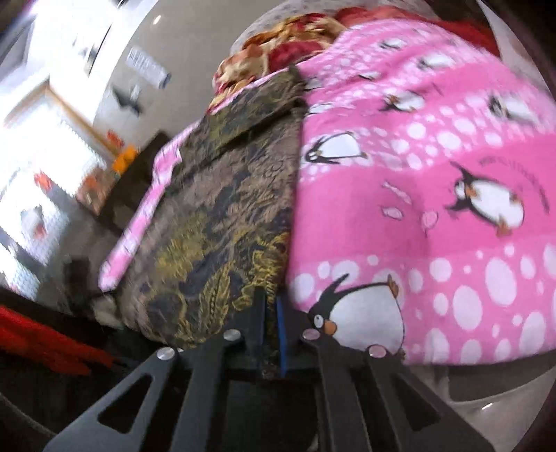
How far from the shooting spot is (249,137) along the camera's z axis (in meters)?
0.333

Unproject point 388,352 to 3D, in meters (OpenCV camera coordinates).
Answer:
(0.045, 0.043, 0.062)

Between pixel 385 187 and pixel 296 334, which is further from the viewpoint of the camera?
pixel 385 187

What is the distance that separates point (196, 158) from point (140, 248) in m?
0.243

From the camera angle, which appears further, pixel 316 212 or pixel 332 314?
pixel 316 212

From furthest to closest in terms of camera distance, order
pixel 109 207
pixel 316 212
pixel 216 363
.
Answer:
pixel 109 207 > pixel 316 212 > pixel 216 363

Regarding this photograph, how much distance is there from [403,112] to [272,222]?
164 millimetres

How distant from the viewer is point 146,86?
1319mm

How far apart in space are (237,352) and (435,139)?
18.4 centimetres

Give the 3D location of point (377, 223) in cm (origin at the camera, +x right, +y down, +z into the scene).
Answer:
(6.3, -0.8, 11.2)

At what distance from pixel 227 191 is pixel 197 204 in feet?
0.230

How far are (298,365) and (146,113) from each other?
7.621ft

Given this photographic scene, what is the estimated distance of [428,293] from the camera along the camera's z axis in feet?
0.265

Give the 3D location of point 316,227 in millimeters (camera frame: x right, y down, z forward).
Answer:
(31, -6, 134)

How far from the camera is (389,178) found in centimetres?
12.0

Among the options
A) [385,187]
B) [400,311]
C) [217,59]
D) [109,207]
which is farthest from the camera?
[109,207]

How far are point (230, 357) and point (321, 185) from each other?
12.6cm

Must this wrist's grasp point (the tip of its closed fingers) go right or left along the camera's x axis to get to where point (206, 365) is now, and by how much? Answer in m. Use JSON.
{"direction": "left", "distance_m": 0.022}

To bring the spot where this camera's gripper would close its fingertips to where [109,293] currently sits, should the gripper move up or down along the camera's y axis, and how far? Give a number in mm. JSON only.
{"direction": "down", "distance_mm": 78}

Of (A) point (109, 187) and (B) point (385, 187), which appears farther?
(A) point (109, 187)

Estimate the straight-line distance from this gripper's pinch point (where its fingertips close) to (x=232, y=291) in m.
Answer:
0.030

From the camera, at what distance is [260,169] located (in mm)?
223

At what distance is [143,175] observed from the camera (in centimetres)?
162.6

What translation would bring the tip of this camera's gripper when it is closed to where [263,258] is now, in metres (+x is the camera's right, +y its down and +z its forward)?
(-0.004, -0.023, 0.010)

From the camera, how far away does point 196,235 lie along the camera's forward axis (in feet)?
0.789

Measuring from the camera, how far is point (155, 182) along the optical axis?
690mm

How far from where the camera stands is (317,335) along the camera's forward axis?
77 millimetres
